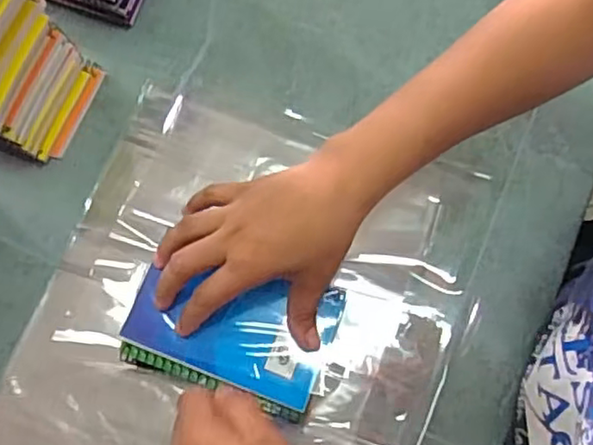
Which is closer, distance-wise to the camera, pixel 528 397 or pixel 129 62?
pixel 528 397

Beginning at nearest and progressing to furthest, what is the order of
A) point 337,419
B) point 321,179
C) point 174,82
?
point 321,179, point 337,419, point 174,82

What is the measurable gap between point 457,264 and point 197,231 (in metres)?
0.211

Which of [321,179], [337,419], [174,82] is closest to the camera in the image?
[321,179]

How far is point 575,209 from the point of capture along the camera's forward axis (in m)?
0.507

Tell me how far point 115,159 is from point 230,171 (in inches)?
3.59

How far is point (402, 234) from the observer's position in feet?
1.617

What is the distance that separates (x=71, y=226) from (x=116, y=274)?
0.053 m

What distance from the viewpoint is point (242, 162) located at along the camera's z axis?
1.669 ft

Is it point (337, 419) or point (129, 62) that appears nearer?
point (337, 419)

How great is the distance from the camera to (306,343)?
0.406 metres

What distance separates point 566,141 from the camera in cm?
51.6

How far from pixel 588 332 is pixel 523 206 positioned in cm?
18.7

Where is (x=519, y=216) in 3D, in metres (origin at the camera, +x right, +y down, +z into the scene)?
(0.178, -0.005, 0.502)

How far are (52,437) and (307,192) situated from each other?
0.262 meters

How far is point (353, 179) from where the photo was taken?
0.350 meters

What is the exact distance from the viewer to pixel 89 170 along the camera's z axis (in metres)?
0.502

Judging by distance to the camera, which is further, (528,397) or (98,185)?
(98,185)

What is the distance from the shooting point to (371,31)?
53.2cm

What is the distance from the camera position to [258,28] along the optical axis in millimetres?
538

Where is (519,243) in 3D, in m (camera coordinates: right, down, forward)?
(0.175, 0.017, 0.495)

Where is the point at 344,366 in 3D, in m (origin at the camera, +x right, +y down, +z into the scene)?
(0.036, 0.108, 0.472)

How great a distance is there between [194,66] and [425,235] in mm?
236
